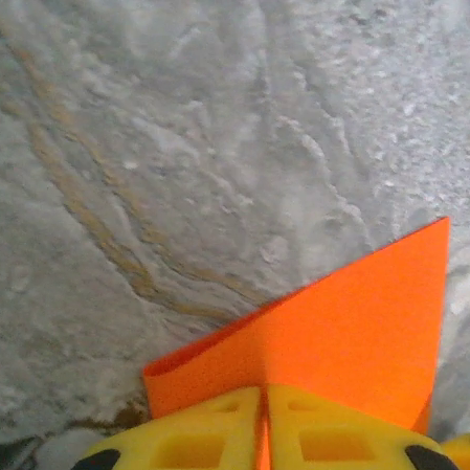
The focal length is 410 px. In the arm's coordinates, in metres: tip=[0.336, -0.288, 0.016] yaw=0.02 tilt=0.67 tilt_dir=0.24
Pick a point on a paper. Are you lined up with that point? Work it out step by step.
Paper: at (353, 335)
Spot straight below the gripper: (258, 406)
Gap right in the picture ≈ 0.031 m
Gap up in the picture ≈ 0.008 m
Picture right, in the arm's axes = (cos(yaw), sin(yaw)) = (cos(0.02), sin(0.02)) = (1.000, 0.020)
Picture up, in the arm's axes = (-sin(yaw), cos(yaw)) = (-0.020, 1.000)
Move = gap right × picture right + gap up × picture up = 0.031 × (1.000, 0.020) + 0.008 × (-0.020, 1.000) = (0.031, 0.009) m
Goal = tip + move = (0.336, -0.288) + (0.031, 0.009) = (0.367, -0.279) m
Distance to move = √(0.031² + 0.009²) = 0.032 m
Lined up (within 0.02 m)? 0.032 ≥ 0.02, so no
